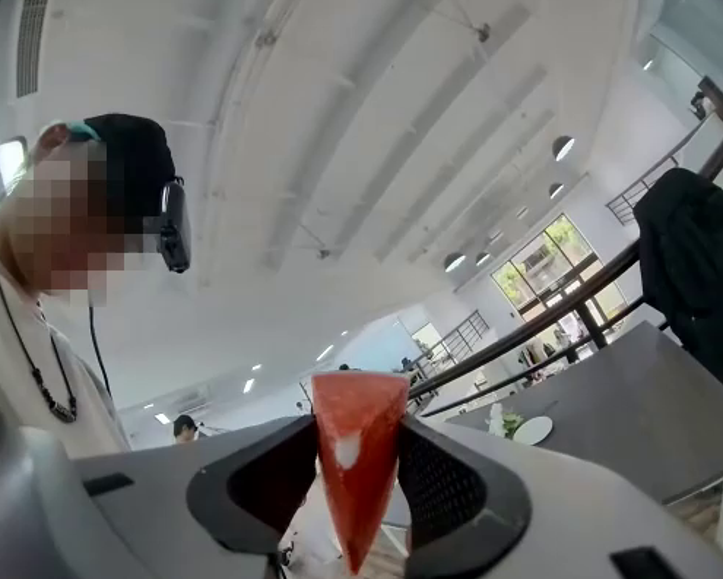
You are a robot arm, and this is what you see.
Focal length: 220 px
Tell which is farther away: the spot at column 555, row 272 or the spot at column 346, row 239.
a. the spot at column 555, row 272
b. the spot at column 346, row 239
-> a
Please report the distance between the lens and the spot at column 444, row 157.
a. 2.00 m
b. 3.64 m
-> b
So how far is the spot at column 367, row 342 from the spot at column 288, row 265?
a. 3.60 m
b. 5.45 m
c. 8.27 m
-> a
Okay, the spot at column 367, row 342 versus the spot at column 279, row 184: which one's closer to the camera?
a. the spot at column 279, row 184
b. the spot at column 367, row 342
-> a
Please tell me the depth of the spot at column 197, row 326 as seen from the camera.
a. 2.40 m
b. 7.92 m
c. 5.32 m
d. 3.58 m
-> a
